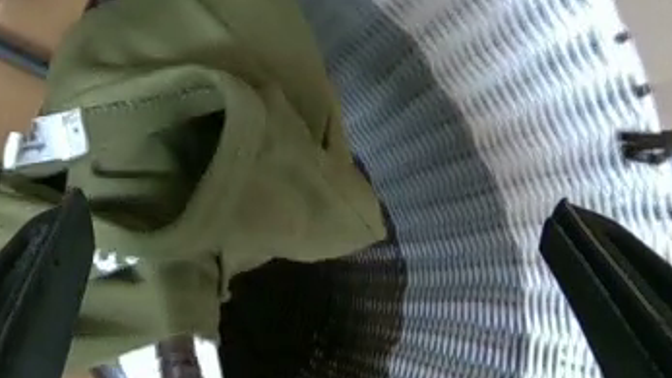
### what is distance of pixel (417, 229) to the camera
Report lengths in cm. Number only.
62.1

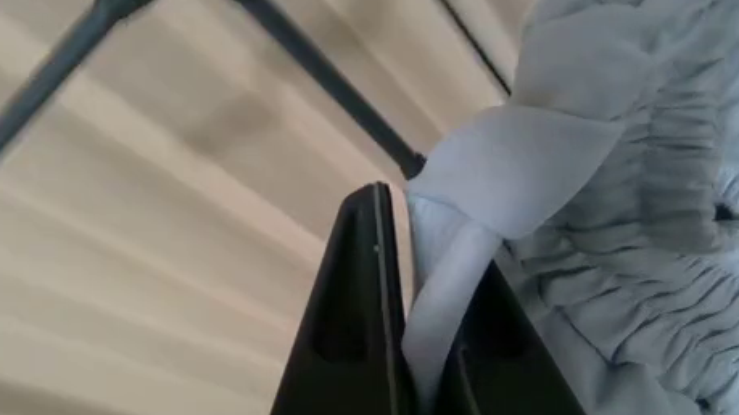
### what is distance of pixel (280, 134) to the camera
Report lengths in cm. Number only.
72.8

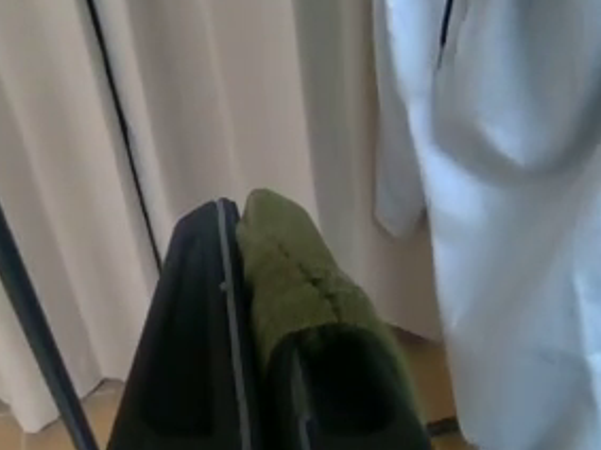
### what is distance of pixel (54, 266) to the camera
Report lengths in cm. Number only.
84.8

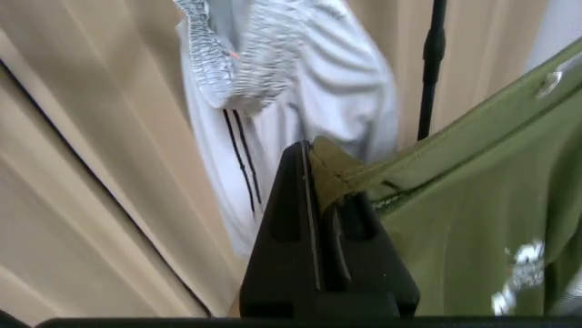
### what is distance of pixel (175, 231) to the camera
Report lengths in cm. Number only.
76.2

